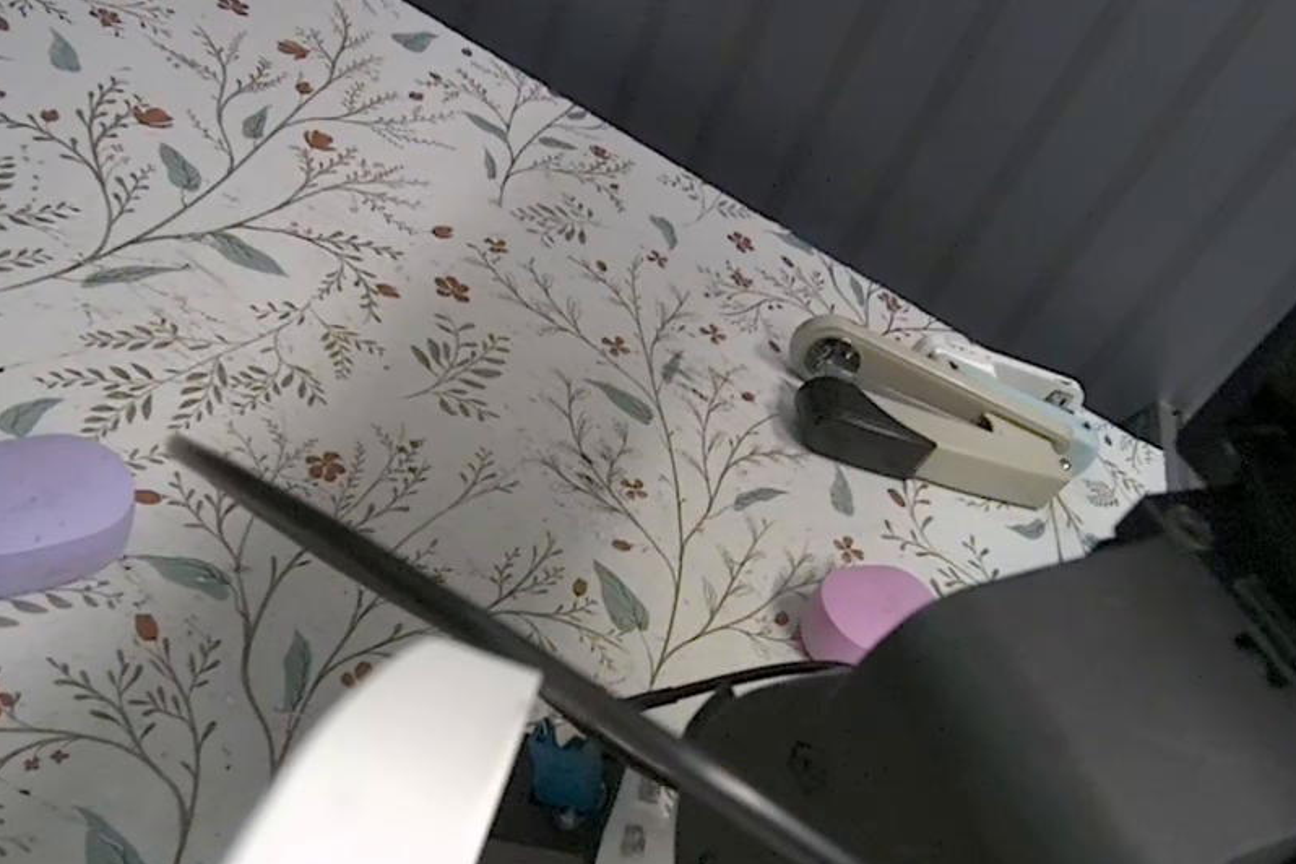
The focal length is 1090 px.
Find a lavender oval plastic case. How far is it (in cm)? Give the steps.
Location: (17, 507)
Edges: (8, 441), (38, 589)
Size in pixels = √((38 - 8)² + (589 - 441)²) = 151 px
Real size ≈ 4.4 cm
Depth = focal length × real size / size in pixels = 1090 × 4.4 / 151 = 31.8 cm
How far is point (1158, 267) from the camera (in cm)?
64.9
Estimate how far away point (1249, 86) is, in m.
0.58
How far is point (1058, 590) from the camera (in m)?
0.13
